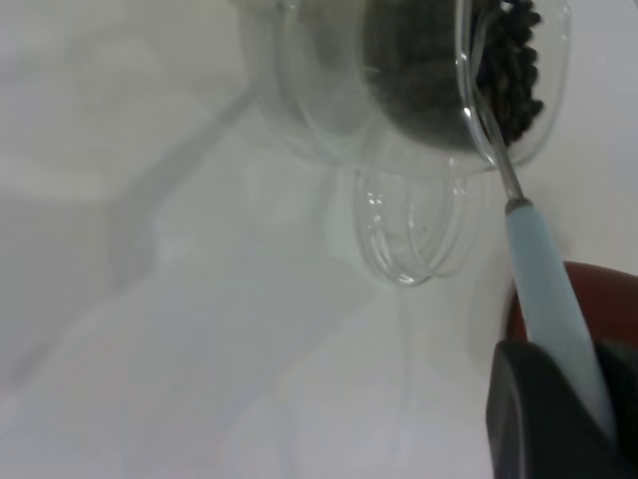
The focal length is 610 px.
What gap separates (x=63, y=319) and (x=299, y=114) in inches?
4.56

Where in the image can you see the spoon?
(542,269)

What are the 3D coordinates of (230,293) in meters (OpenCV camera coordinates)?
(-0.035, 0.017, 0.225)

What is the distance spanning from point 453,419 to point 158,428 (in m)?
0.229

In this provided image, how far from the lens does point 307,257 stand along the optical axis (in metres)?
0.256

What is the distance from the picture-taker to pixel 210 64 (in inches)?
8.00

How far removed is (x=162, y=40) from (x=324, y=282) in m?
0.122

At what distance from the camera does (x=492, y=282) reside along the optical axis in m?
0.403

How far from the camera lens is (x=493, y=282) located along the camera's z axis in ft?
1.321

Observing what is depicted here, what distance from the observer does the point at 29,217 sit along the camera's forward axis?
165 millimetres

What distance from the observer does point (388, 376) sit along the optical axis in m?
0.319

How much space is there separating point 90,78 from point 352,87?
0.388 ft

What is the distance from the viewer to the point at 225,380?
0.754ft

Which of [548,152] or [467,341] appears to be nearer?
[467,341]

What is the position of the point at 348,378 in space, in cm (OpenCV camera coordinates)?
(1.1, 6.3, 29.1)

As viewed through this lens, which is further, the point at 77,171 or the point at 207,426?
the point at 207,426

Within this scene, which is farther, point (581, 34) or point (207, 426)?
point (581, 34)

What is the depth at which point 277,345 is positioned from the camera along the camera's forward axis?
250mm
